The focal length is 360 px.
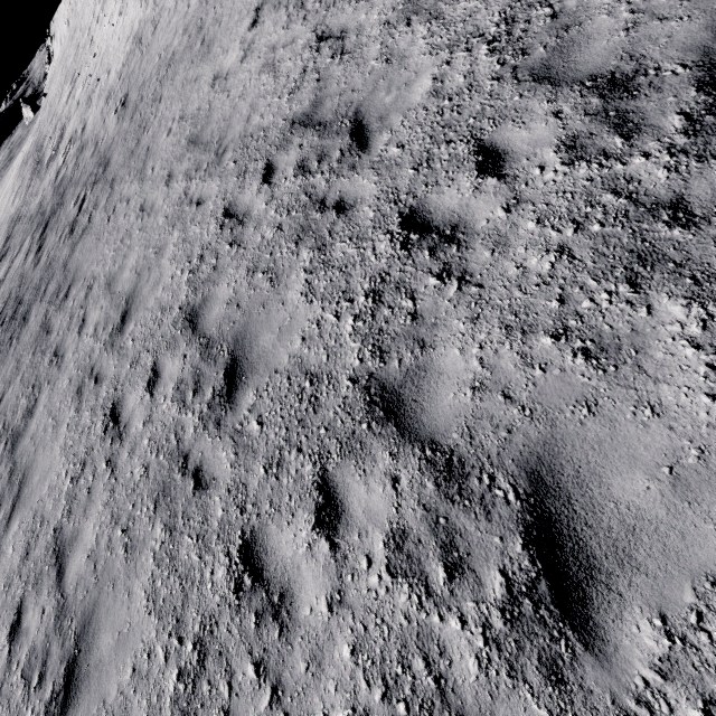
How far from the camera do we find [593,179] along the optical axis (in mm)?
3311

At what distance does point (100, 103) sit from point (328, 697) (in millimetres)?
22897

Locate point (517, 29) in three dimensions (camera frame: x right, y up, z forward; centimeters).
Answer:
(203, 417, 455)

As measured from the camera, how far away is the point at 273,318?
4957 millimetres

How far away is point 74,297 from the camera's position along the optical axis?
9.40m

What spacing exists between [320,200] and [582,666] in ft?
18.6

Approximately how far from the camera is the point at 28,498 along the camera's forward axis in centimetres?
668

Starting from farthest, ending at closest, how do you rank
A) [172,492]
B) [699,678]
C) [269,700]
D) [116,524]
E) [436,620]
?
[116,524], [172,492], [269,700], [436,620], [699,678]

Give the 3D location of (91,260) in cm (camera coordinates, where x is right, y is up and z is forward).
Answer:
(-730, 268, 979)

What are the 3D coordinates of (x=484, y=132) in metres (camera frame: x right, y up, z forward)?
(1.49, 2.64, 4.20)

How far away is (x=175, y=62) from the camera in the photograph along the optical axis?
12.2m

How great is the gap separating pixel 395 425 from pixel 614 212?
8.85 feet

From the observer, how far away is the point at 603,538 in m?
2.37

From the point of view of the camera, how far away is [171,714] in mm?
3512

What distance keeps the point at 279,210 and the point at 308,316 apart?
7.67 ft

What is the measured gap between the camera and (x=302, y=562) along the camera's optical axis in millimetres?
3404

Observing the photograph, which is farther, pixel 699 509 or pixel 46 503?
pixel 46 503

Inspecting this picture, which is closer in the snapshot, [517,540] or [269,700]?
[517,540]

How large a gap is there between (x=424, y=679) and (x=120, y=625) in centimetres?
384

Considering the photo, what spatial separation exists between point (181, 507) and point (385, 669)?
3.04m

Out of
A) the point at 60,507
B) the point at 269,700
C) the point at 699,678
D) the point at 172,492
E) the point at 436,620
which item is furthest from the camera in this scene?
the point at 60,507

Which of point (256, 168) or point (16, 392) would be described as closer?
point (256, 168)

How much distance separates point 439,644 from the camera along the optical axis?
8.59 ft
